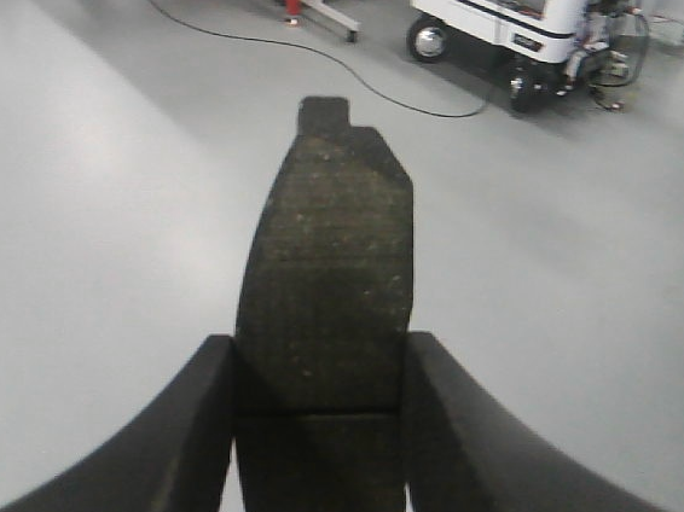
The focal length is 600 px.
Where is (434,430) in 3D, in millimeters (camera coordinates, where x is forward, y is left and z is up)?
(94, -14, -27)

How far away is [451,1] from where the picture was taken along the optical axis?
2276mm

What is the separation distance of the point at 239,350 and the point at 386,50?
2681 mm

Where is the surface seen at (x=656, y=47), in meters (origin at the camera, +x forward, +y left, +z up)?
(2.875, -1.505, 1.001)

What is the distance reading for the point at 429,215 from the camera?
1798mm

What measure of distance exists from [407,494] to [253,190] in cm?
172.6

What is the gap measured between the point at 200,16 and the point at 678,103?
211.6cm

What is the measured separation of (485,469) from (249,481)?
0.059m

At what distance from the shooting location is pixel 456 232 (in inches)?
68.94

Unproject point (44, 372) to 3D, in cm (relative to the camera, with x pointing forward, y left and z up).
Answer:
(127.8, 63.9, -25.0)

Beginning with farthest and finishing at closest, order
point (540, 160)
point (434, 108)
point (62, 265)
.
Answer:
1. point (434, 108)
2. point (540, 160)
3. point (62, 265)

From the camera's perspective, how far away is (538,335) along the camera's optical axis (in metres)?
1.494

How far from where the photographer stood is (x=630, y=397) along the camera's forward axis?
1.385 meters

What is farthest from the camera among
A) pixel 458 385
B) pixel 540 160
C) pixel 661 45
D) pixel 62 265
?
pixel 661 45

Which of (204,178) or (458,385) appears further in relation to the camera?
(204,178)

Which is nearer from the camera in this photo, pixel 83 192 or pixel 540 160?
pixel 83 192

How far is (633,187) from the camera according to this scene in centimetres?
200.3

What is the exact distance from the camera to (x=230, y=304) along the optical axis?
1456 mm

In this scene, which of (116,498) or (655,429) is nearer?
(116,498)

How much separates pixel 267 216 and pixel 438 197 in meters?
1.788

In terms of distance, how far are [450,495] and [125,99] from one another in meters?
2.280

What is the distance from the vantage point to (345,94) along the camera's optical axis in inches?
90.17

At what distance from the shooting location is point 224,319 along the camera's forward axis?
1.429 metres
